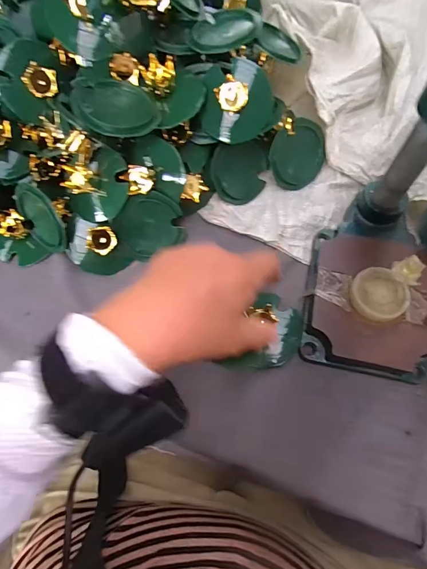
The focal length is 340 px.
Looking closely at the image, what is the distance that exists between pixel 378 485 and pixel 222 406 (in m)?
0.15

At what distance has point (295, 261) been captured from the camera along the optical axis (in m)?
0.37

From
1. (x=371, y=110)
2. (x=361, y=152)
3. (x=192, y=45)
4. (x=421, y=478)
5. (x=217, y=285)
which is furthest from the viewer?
(x=371, y=110)

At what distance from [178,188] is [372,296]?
21.7 cm

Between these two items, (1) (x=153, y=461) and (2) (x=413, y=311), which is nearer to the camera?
(2) (x=413, y=311)

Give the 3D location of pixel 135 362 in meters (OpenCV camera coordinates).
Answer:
(-0.042, 0.043, 0.188)

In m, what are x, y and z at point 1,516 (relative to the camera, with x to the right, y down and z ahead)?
(-0.109, 0.119, 0.176)

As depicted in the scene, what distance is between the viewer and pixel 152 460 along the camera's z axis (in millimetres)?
396

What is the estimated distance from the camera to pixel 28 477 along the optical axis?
18.2cm

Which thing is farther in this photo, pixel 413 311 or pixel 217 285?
pixel 413 311

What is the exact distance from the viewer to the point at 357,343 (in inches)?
12.31

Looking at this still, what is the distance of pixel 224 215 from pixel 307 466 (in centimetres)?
26.8

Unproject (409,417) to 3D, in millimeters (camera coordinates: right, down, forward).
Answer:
(178, 120, 311)

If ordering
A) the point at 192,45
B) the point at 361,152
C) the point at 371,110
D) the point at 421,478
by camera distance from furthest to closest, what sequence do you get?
the point at 371,110
the point at 361,152
the point at 192,45
the point at 421,478

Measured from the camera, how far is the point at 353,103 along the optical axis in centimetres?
42.2

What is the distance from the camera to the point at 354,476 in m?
0.30

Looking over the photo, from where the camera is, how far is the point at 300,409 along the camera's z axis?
1.058ft

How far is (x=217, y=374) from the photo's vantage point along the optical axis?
324 mm

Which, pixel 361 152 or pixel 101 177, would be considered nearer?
pixel 101 177

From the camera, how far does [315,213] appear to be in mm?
385

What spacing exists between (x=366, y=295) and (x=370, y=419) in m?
0.11

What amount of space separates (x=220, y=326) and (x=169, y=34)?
34.5 cm

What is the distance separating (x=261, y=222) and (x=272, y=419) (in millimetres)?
209
